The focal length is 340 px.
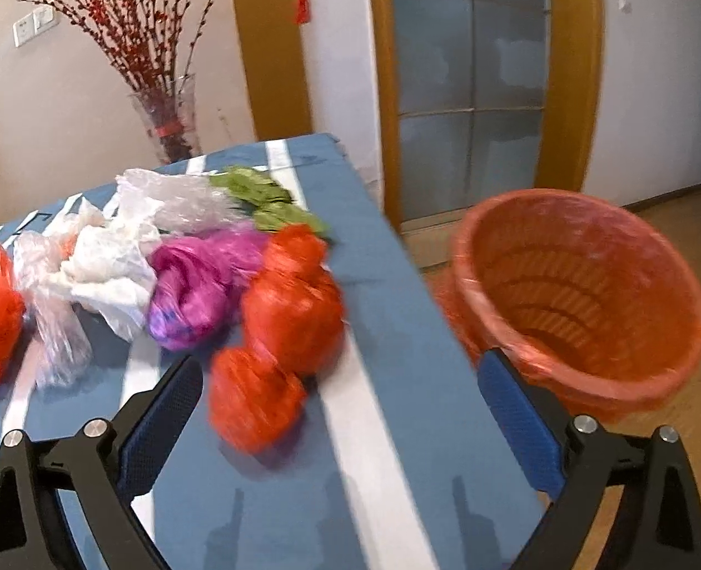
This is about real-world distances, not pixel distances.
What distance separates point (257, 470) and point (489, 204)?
0.318 metres

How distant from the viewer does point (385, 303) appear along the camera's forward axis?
0.767 ft

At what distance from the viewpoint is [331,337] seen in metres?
0.185

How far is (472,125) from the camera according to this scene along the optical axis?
1.293m

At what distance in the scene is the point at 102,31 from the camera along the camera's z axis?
317 mm

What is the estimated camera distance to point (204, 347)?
8.30 inches

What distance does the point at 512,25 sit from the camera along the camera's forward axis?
3.307ft

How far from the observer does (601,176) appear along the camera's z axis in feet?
4.291

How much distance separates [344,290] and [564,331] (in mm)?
376

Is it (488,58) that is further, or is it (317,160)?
(488,58)

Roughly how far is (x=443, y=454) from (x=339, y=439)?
2.08 inches

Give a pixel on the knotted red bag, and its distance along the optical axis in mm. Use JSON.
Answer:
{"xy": [281, 335], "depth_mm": 172}

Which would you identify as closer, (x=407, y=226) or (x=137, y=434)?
(x=137, y=434)

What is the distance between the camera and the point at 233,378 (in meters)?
0.160

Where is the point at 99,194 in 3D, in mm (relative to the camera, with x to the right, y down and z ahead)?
(-419, -143, 445)

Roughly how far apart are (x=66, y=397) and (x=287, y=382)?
0.572 ft

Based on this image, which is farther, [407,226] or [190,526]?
[407,226]

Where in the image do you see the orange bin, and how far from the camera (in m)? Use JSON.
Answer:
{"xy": [581, 296], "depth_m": 0.391}

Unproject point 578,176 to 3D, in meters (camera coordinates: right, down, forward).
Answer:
(1.044, -0.470, 1.248)
